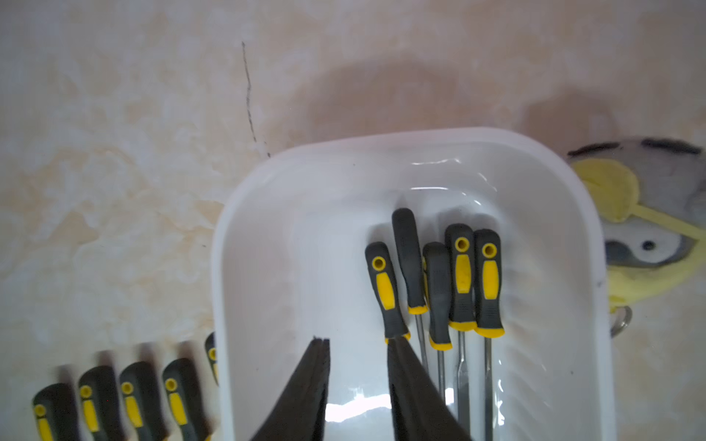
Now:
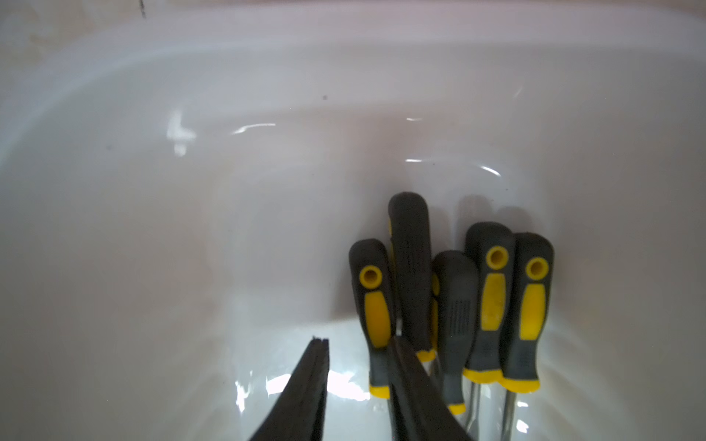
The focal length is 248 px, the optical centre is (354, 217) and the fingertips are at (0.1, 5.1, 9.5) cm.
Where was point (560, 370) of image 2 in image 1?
[520, 323]
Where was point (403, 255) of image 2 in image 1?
[400, 248]
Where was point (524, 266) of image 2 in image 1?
[481, 249]
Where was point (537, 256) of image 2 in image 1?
[488, 242]
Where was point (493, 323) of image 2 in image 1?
[465, 288]
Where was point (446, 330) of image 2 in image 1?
[435, 292]
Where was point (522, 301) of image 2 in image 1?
[482, 272]
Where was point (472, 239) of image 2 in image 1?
[447, 234]
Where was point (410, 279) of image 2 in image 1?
[406, 262]
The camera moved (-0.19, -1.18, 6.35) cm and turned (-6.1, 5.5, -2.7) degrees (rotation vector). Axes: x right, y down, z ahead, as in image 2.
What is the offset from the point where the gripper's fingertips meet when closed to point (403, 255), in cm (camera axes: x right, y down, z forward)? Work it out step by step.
Same point in image 1: (400, 248)
Lens distortion: small
With the camera's turn undone = (400, 248) rotated by (6.1, -5.5, 2.7) degrees = (375, 223)
Parallax in y = 223 - 255 = -32 px
Pixels from centre = 223 - 217 = 6 px
Depth = (focal length × move down - pixels from centre × move ahead) / parallax = (248 × (-1.18) - 6 × 6.35) / (-32) = (-292.64 - 38.1) / (-32) = -330.74 / (-32) = 10.3 cm
Right of the camera = (x - centre x) × depth / focal length = (403 - 354) × 10.3 / 248 = 2.0 cm
Down from the camera = (y - centre y) × depth / focal length = (255 - 217) × 10.3 / 248 = 1.6 cm
Offset = (right, down, depth) - fingertips = (2.0, 1.6, 10.3) - (0.1, 5.1, 9.5) = (1.9, -3.5, 0.8) cm
Between the fingers? no
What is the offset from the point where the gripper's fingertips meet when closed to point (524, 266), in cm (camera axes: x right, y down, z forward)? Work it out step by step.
Same point in image 1: (481, 249)
Lens distortion: small
With the camera's turn undone = (481, 249) rotated by (6.1, -5.5, 2.7) degrees = (450, 227)
Parallax in x = 450 - 524 = -74 px
Pixels from centre = 450 - 354 = 96 px
Depth = (focal length × move right - pixels from centre × move ahead) / parallax = (248 × (-0.19) - 96 × 6.35) / (-74) = (-47.12 - 609.6) / (-74) = -656.72 / (-74) = 8.9 cm
Right of the camera = (x - centre x) × depth / focal length = (524 - 354) × 8.9 / 248 = 6.1 cm
Down from the camera = (y - centre y) × depth / focal length = (266 - 217) × 8.9 / 248 = 1.8 cm
Offset = (right, down, depth) - fingertips = (6.1, 1.8, 8.9) - (0.1, 5.1, 9.5) = (6.0, -3.3, -0.6) cm
Between the fingers? no
